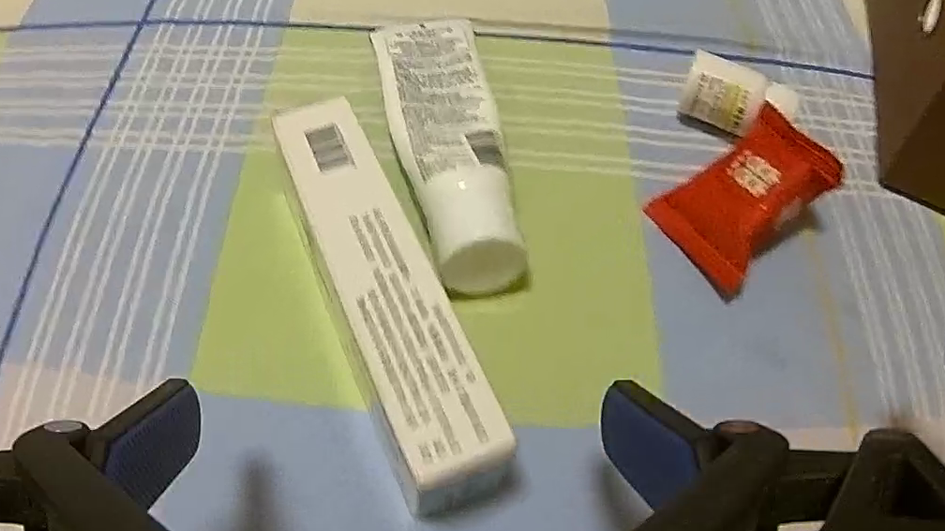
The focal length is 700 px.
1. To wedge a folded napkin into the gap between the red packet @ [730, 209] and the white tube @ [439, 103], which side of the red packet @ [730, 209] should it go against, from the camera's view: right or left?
left
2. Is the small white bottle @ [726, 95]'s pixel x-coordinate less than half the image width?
no
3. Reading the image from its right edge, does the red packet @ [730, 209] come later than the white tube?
no
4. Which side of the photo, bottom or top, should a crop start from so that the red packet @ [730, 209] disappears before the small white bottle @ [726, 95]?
bottom
